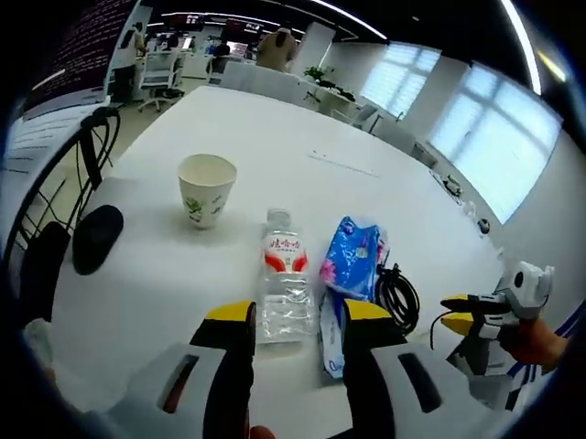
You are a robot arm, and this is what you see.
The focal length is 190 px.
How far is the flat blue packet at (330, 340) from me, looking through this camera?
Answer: 186 mm
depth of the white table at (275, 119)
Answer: 632 mm
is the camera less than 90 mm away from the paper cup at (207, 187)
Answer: Nope
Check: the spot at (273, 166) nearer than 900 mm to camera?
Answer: Yep
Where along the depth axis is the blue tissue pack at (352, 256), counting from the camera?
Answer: 264 mm
